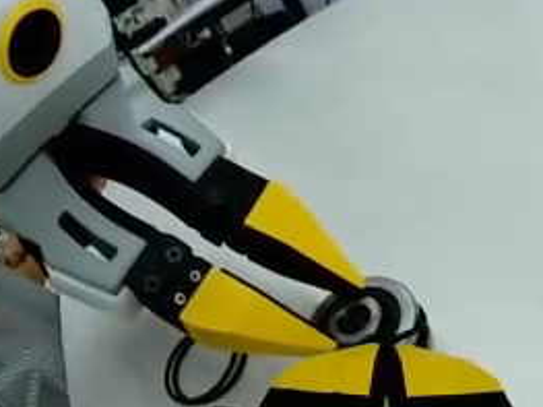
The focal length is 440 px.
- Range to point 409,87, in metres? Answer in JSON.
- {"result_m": 0.302}
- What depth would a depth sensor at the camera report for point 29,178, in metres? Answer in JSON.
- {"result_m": 0.141}
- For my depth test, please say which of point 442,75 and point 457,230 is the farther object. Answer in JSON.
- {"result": "point 442,75"}
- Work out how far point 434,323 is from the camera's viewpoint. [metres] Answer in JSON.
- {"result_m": 0.149}
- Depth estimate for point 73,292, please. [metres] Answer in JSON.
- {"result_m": 0.134}
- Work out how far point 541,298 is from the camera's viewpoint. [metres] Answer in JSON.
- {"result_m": 0.129}
